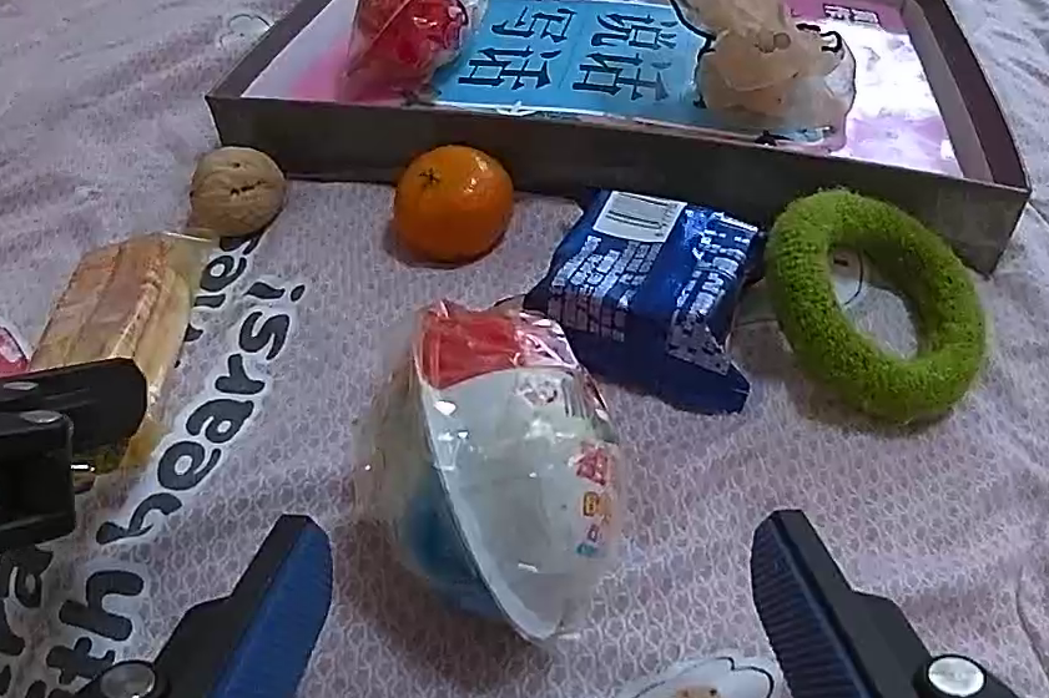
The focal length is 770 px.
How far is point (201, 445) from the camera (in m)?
0.191
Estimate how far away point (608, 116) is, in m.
0.295
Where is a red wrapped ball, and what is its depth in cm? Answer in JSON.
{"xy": [412, 23], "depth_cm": 28.7}
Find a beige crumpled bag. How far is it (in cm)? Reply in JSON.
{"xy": [761, 41], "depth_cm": 25.0}
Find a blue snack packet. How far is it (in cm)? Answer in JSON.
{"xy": [655, 297], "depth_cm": 19.0}
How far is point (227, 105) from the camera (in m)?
0.263
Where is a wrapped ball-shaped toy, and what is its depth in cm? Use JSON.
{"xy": [499, 484], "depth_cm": 13.0}
